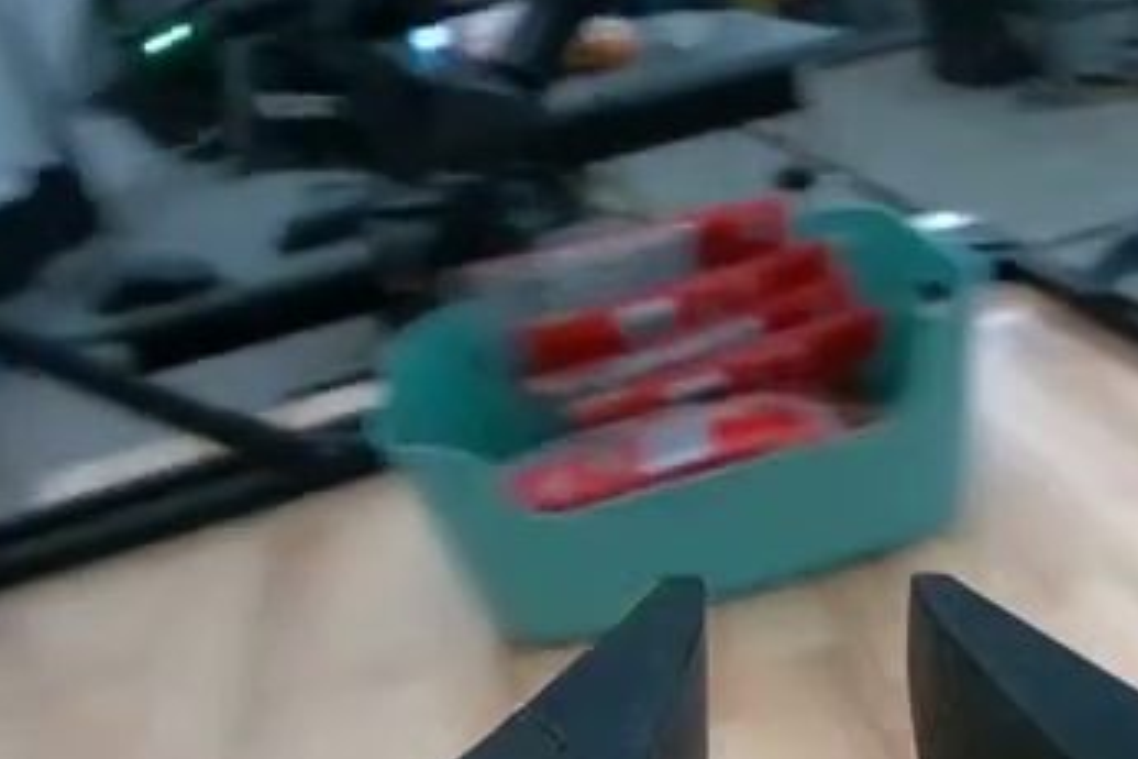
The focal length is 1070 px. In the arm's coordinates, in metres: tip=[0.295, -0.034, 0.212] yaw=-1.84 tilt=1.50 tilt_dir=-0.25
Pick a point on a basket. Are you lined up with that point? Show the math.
Basket: pixel (727, 506)
Spot straight below the gripper: below the picture
Error right in the picture ≈ -0.040 m
Error up in the picture ≈ 0.317 m
Picture right, in the arm's axes = (cos(yaw), sin(yaw)) = (cos(-1.84), sin(-1.84)) = (-0.266, -0.964)
Picture up, in the arm's axes = (-sin(yaw), cos(yaw)) = (0.964, -0.266)
Move = error right * picture right + error up * picture up = -0.040 * (-0.266, -0.964) + 0.317 * (0.964, -0.266) = (0.316, -0.046) m
Target = tip + move = (0.295, -0.034) + (0.316, -0.046) = (0.611, -0.080) m
Distance to move = sqrt(0.316^2 + (-0.046)^2) = 0.319 m
Lined up (within 0.02 m)? 0.319 >= 0.02, so no
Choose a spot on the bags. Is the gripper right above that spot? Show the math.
Bags: pixel (697, 341)
Spot straight below the gripper: below the picture
Error right in the picture ≈ -0.045 m
Error up in the picture ≈ 0.408 m
Picture right, in the arm's axes = (cos(yaw), sin(yaw)) = (cos(-1.84), sin(-1.84)) = (-0.266, -0.964)
Picture up, in the arm's axes = (-sin(yaw), cos(yaw)) = (0.964, -0.266)
Move = error right * picture right + error up * picture up = -0.045 * (-0.266, -0.964) + 0.408 * (0.964, -0.266) = (0.405, -0.065) m
Target = tip + move = (0.295, -0.034) + (0.405, -0.065) = (0.700, -0.099) m
Distance to move = sqrt(0.405^2 + (-0.065)^2) = 0.410 m
Lined up (within 0.02 m)? 0.410 >= 0.02, so no
